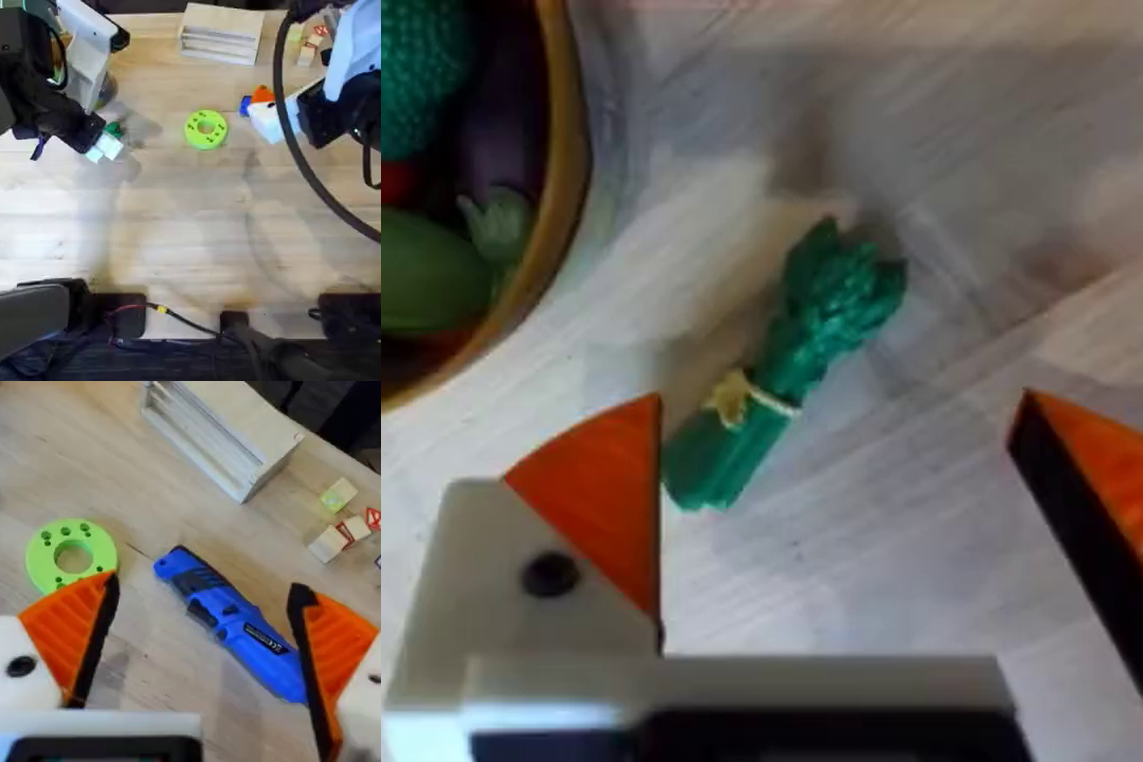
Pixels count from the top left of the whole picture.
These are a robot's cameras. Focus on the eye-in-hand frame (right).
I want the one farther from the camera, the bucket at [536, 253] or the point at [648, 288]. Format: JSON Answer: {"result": "point at [648, 288]"}
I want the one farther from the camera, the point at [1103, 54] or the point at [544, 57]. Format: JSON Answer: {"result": "point at [1103, 54]"}
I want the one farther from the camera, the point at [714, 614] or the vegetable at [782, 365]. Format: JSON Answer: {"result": "point at [714, 614]"}
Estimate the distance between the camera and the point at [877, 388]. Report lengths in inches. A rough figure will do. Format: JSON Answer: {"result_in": 10}
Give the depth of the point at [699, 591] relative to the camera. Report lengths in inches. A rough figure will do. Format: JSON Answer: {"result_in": 11}
